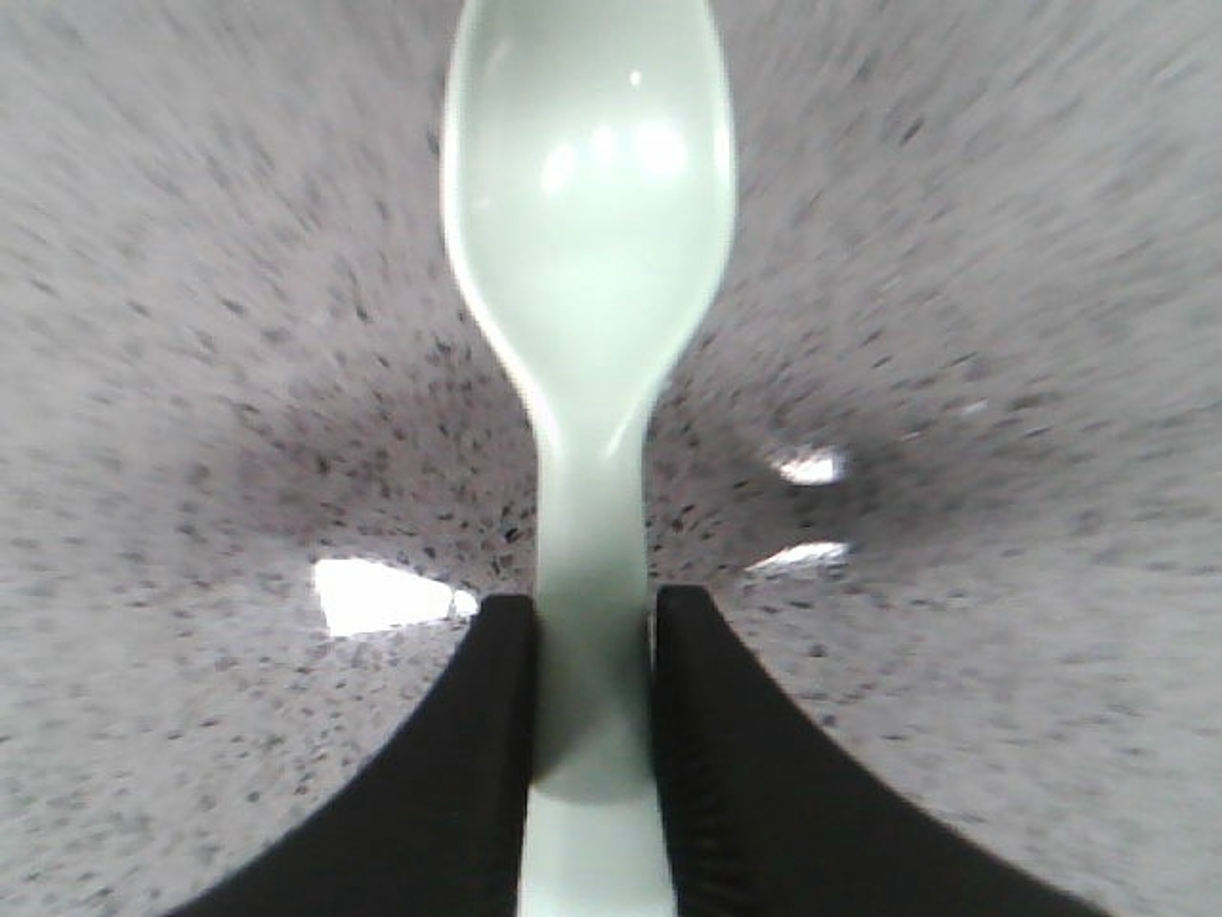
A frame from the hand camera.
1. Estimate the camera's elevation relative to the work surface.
The camera is at 17.0 centimetres.
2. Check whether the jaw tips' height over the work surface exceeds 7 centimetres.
no
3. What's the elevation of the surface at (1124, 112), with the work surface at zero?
Its height is 0.0 centimetres.
